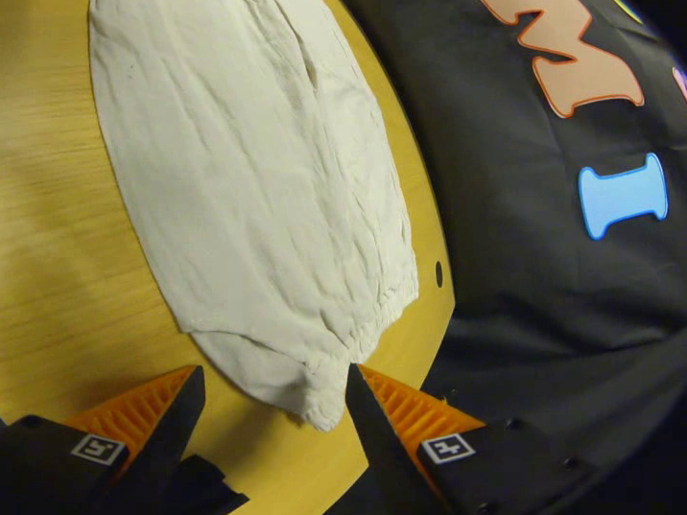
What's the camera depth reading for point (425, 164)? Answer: 0.671 meters
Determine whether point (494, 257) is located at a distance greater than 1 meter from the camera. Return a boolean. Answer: false
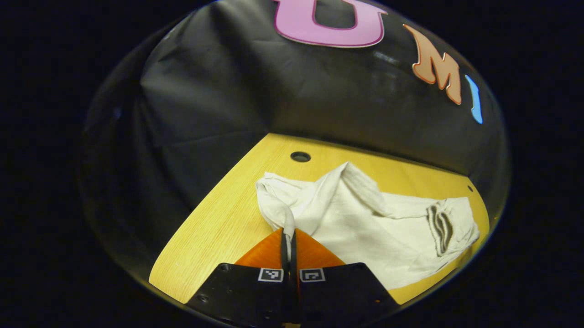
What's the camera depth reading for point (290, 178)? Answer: 0.303 meters
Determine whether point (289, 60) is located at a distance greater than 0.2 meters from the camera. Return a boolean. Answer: true
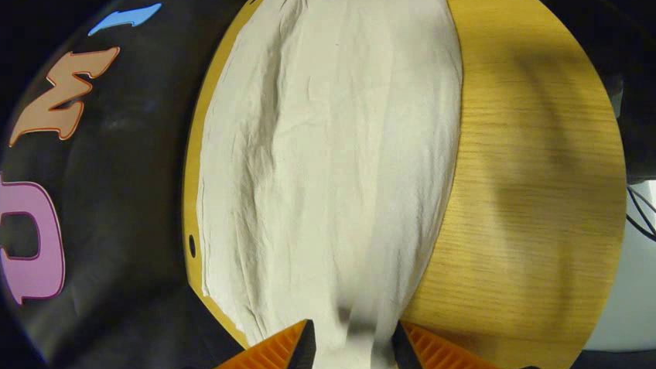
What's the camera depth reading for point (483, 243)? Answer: 0.097 meters
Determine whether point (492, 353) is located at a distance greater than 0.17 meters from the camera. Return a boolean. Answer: false
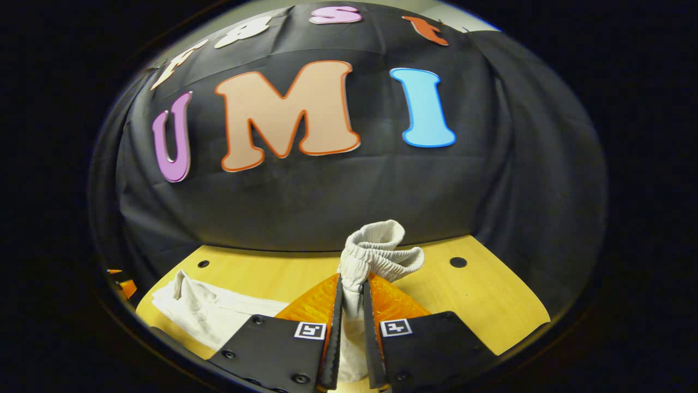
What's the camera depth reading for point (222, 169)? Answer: 0.311 meters
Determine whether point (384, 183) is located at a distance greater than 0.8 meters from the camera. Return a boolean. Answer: false
